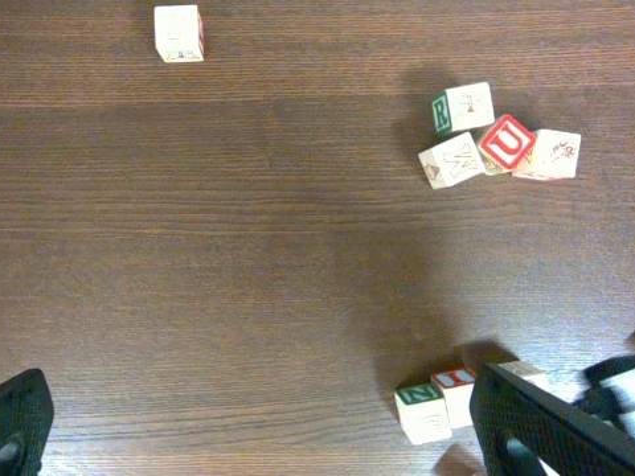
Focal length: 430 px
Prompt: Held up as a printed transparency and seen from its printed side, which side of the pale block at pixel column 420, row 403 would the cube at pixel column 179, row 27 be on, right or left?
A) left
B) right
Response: A

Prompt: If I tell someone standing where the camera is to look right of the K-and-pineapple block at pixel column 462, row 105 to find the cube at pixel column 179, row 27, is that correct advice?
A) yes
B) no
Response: B

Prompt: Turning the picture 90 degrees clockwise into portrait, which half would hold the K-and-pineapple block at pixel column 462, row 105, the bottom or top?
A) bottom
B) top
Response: A

